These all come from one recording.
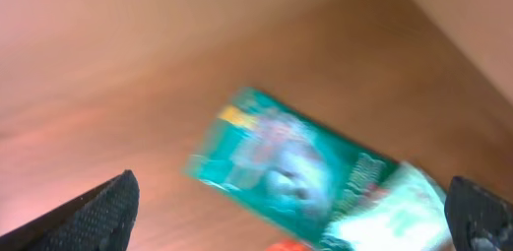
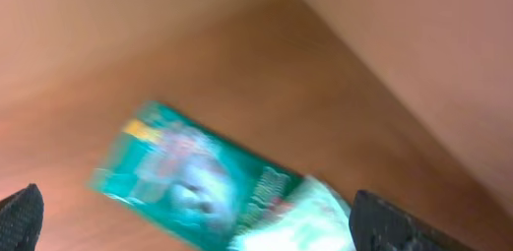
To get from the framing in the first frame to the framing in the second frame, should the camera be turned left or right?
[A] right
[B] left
[A]
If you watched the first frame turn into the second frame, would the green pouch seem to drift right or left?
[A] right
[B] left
[B]
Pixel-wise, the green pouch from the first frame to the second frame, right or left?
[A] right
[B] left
[B]
